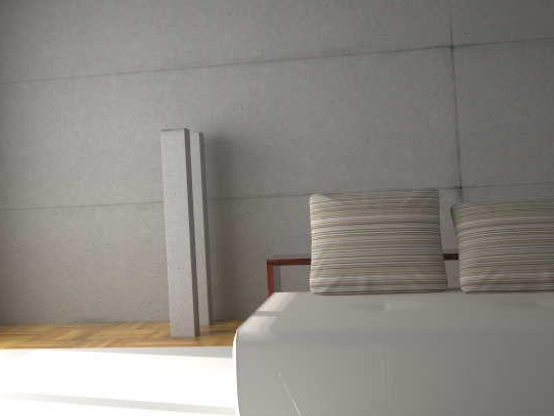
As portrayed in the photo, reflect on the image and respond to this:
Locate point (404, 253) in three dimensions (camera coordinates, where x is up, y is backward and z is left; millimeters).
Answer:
(-264, -5382, -733)

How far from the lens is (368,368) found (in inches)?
162

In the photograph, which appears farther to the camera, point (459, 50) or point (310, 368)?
point (459, 50)

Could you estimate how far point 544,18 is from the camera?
25.7 ft

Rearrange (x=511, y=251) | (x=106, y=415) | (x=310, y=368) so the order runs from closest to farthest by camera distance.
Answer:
(x=310, y=368) → (x=106, y=415) → (x=511, y=251)

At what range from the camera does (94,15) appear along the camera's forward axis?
27.3 ft

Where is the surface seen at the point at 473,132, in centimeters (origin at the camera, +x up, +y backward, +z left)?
(65, -795, -168)

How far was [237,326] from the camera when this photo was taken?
25.6 feet

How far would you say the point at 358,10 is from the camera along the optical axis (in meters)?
8.02

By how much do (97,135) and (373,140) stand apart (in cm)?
254

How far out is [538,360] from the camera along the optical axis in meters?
4.02

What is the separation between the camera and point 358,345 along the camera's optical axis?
162 inches

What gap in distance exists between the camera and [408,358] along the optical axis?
409 cm

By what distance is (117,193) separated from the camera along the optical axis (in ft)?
27.3

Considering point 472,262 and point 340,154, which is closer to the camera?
point 472,262

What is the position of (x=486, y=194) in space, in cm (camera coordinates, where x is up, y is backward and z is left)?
(12, -794, -177)

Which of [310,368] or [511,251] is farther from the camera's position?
[511,251]

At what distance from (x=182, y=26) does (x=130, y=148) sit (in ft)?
4.04

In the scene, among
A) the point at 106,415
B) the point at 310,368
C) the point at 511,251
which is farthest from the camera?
the point at 511,251

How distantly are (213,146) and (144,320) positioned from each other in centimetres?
173

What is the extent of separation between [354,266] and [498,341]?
56.9 inches

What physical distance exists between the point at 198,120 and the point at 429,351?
4.59 metres

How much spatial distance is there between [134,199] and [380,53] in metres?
2.59
